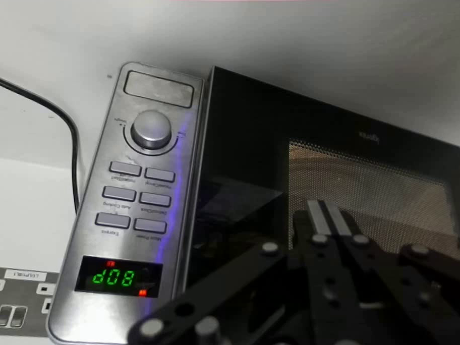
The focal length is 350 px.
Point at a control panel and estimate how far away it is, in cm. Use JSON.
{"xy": [101, 320], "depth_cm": 23.0}
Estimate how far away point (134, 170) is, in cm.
27.8
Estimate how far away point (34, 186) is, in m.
0.54
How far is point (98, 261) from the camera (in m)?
0.24
